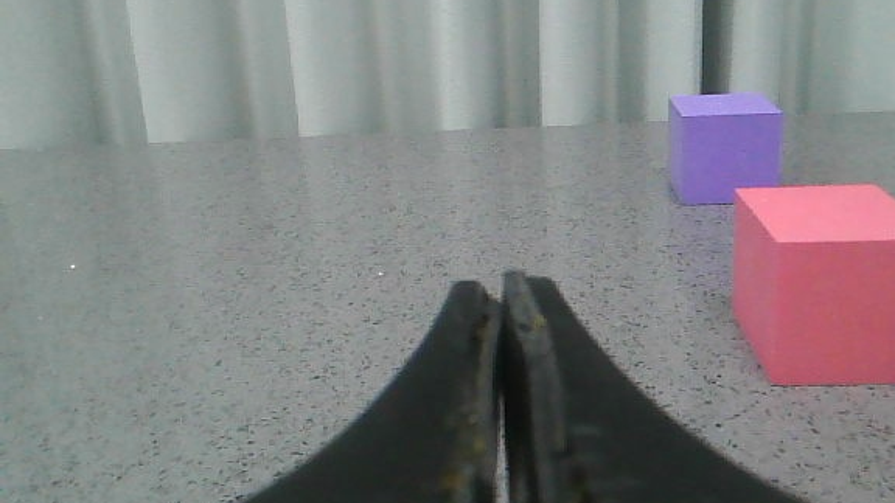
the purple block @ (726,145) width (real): 7 cm
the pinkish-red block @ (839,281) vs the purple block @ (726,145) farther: The purple block
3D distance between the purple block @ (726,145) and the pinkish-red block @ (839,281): 20 cm
